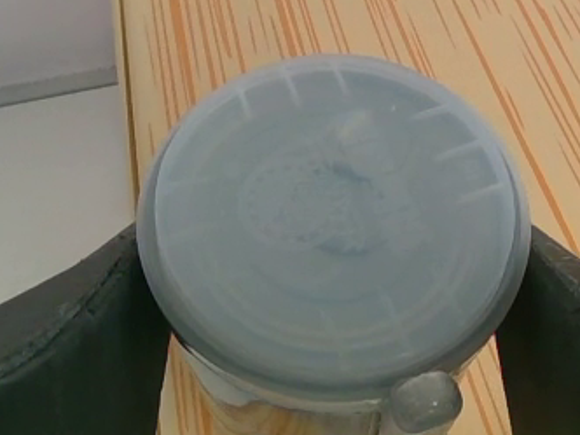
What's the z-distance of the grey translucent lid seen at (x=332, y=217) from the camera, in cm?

10.9 cm.

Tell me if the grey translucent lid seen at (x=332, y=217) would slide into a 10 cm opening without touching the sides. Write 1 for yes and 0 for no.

1

